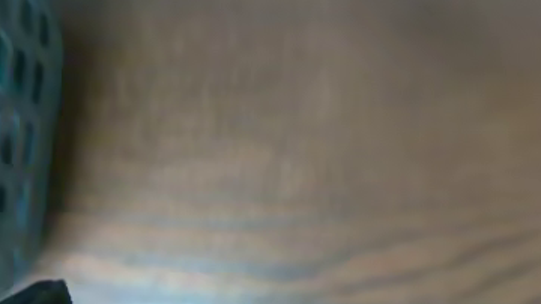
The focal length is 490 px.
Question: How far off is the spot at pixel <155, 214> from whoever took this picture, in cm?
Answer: 33.7 cm.

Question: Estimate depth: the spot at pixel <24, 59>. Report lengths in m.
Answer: 0.286 m.

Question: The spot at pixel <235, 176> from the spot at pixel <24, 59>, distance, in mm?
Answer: 137 mm.

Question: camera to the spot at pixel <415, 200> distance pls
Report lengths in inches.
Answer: 12.8 in.

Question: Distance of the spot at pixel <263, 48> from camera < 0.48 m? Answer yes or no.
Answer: Yes.

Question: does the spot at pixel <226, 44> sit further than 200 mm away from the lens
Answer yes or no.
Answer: Yes.

